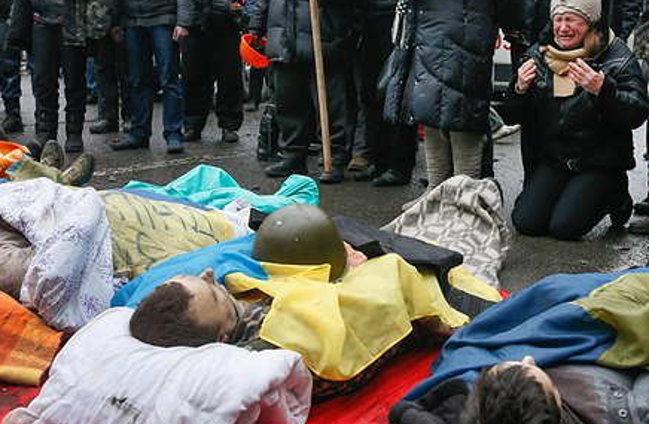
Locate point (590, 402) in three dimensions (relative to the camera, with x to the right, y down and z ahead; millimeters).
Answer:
(806, 578, 3193)

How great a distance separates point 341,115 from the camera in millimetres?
7867

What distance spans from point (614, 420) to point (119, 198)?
8.94 ft

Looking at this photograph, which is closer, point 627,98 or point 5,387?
point 5,387

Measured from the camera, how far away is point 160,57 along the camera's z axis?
900 centimetres

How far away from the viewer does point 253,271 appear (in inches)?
170

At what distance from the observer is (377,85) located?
754cm

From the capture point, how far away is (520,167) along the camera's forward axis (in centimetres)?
878

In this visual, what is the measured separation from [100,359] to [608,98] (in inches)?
141

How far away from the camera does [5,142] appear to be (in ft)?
22.6

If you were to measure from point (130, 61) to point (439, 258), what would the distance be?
5.16 meters

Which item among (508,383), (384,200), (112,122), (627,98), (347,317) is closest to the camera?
(508,383)

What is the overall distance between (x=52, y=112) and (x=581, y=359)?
21.5ft

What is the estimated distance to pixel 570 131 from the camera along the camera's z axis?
6243 mm

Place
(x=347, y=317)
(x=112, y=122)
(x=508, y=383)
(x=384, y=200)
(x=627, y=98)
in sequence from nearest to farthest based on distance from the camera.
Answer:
1. (x=508, y=383)
2. (x=347, y=317)
3. (x=627, y=98)
4. (x=384, y=200)
5. (x=112, y=122)

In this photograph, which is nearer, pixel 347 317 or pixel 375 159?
pixel 347 317

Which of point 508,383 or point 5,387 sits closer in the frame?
point 508,383

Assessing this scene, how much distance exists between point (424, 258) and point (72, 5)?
5.08 metres

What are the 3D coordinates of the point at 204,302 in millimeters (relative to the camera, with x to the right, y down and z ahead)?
(-417, 316, 3674)

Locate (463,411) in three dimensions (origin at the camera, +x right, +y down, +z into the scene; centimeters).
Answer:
(40, 58, 304)

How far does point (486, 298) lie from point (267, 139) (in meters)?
4.29

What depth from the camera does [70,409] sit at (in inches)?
134

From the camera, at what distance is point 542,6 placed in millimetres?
6851
